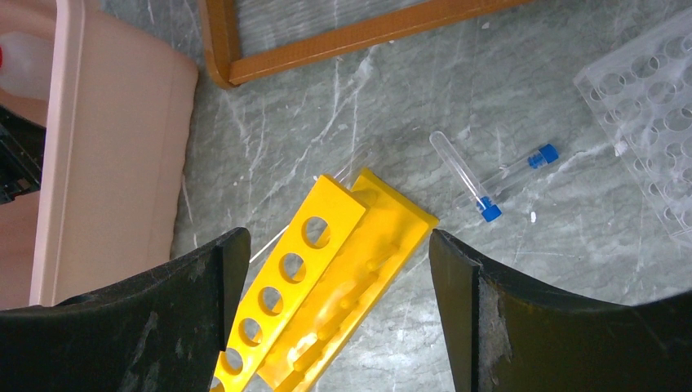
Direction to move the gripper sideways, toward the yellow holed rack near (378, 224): right.
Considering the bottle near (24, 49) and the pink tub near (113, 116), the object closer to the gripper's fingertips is the pink tub.
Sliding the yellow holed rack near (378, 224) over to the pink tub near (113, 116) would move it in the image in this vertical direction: up.
